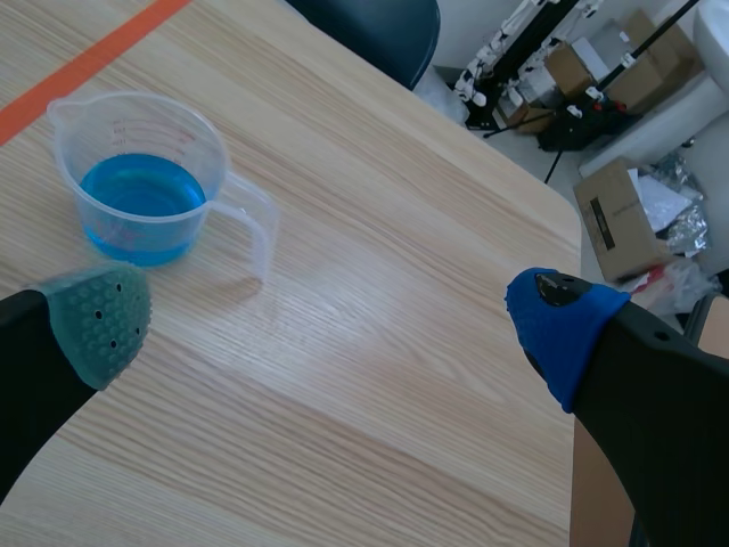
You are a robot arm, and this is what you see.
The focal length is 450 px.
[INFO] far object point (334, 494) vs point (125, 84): point (125, 84)
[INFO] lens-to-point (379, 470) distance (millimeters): 339
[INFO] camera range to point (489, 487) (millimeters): 378
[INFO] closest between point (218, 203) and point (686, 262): point (218, 203)
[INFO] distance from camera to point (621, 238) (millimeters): 2014
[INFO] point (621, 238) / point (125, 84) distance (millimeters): 2122
